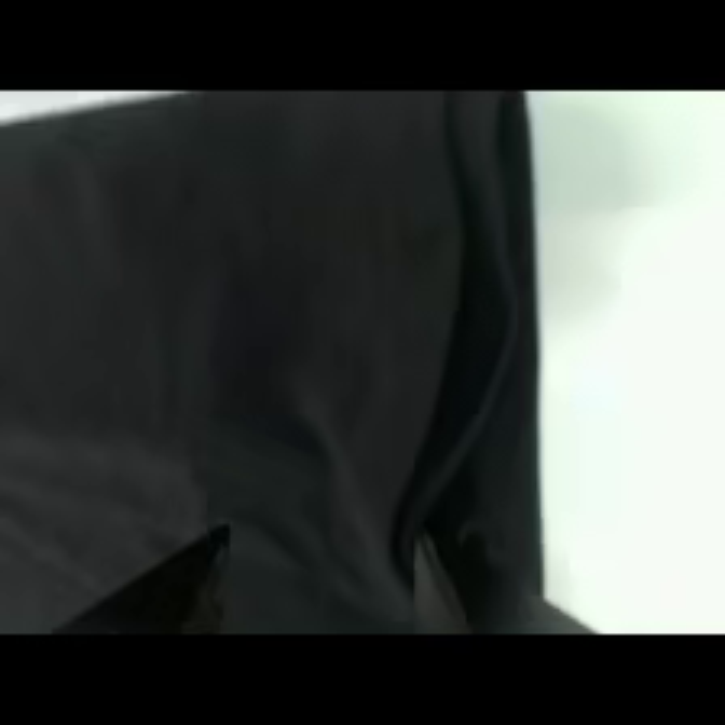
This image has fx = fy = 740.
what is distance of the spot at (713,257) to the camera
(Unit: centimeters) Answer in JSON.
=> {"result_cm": 15.4}
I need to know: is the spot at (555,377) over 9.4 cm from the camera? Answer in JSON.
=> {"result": true}
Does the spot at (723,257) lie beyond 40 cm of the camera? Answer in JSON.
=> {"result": false}
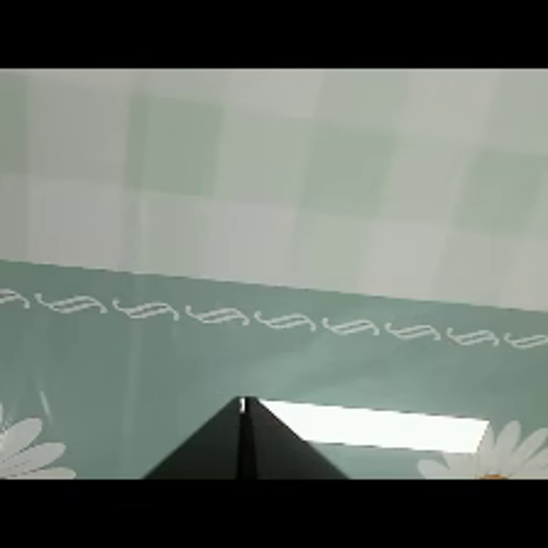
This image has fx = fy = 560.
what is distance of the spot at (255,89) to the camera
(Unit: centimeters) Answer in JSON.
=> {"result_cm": 25.1}
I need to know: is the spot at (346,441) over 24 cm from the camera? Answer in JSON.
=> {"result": true}
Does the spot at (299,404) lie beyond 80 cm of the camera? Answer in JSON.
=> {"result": false}
